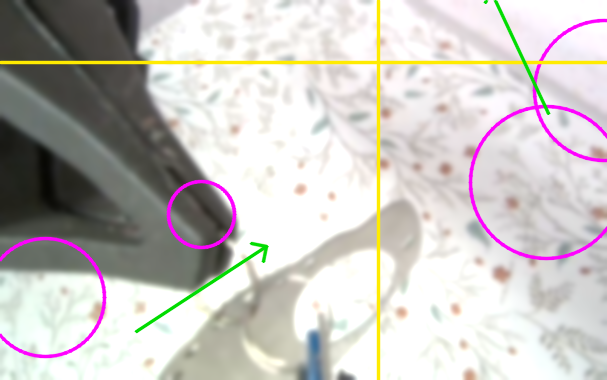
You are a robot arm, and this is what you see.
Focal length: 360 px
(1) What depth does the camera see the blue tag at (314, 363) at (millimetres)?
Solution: 84 millimetres
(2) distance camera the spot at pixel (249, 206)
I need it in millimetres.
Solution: 430 millimetres
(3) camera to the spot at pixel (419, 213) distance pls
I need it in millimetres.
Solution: 396 millimetres
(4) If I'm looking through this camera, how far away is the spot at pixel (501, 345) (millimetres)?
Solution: 324 millimetres
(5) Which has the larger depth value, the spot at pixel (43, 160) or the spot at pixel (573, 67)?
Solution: the spot at pixel (573, 67)
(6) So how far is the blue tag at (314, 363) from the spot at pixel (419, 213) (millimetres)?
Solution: 338 millimetres
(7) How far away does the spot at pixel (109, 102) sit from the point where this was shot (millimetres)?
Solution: 81 millimetres
